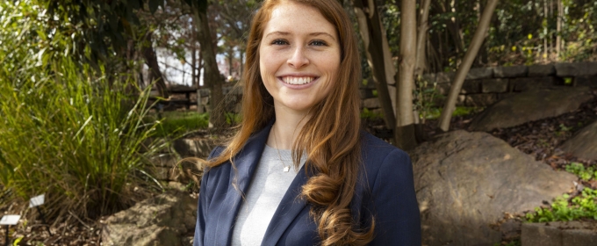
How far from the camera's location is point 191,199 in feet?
13.1

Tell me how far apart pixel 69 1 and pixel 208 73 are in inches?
86.3

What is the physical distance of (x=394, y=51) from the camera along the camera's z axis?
8.16m

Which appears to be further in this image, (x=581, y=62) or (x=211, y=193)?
(x=581, y=62)

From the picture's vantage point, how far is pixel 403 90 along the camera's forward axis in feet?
13.9

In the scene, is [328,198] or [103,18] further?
[103,18]

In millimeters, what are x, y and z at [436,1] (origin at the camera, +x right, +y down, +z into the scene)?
(1865, -1640, 6988)

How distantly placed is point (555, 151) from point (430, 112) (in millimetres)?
2305

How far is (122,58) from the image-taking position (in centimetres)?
529

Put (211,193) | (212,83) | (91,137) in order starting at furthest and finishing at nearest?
(212,83) → (91,137) → (211,193)

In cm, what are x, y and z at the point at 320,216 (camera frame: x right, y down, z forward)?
(5, 23, 129)

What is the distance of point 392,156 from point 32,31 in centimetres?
379

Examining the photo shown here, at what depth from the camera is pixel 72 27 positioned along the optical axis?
12.6ft

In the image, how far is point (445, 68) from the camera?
821 centimetres

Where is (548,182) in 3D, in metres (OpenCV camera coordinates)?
(1.81, 0.43, 3.74)

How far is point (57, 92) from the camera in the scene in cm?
389

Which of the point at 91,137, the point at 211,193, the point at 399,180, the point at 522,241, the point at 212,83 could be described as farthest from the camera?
the point at 212,83

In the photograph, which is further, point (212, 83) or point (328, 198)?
point (212, 83)

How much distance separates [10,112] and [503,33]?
25.7ft

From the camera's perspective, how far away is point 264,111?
1645mm

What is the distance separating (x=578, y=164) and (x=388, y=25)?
171 inches

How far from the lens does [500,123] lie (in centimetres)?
557

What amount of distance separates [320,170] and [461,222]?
8.23 ft
